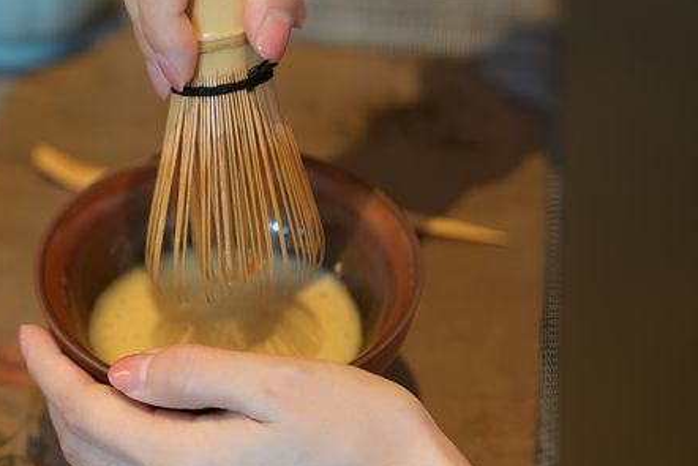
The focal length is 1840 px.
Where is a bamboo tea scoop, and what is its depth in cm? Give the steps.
Position in the image: (89, 172)
Edges: (32, 163), (506, 239)
Size in the image = sqrt((506 - 32)^2 + (239 - 163)^2) = 480 px
True size ≈ 17.5 cm
Distance = focal length * true size / size in the image = 1840 * 17.5 / 480 = 67.1 cm
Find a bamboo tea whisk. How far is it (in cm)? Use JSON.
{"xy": [231, 147], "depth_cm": 53.4}
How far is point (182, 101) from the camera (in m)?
0.535
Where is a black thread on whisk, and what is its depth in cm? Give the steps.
Position in the image: (232, 87)
Edges: (172, 92), (275, 67)
Size in the image = sqrt((275 - 172)^2 + (92 - 67)^2) = 106 px
True size ≈ 3.0 cm
Distance = focal length * true size / size in the image = 1840 * 3.0 / 106 = 52.1 cm
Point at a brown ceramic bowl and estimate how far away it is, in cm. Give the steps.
Position in the image: (120, 247)
Edges: (41, 256), (417, 259)
Size in the image = sqrt((417 - 41)^2 + (259 - 256)^2) = 376 px
True size ≈ 11.7 cm
Distance = focal length * true size / size in the image = 1840 * 11.7 / 376 = 57.3 cm
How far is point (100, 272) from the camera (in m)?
0.585
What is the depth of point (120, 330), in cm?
57.5
